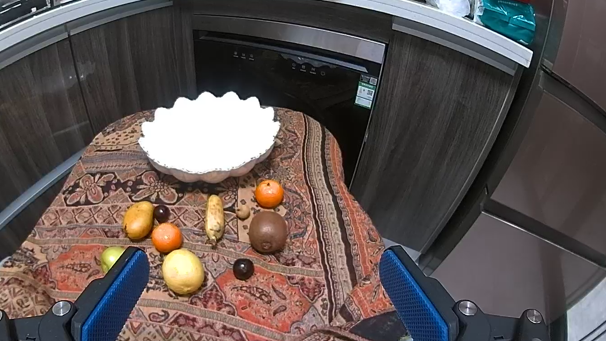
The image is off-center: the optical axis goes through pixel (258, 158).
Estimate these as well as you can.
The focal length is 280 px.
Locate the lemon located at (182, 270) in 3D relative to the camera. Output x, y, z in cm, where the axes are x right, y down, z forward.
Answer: [-10.0, 13.0, 32.1]
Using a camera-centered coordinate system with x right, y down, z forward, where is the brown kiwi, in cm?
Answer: [0.7, 8.6, 38.5]
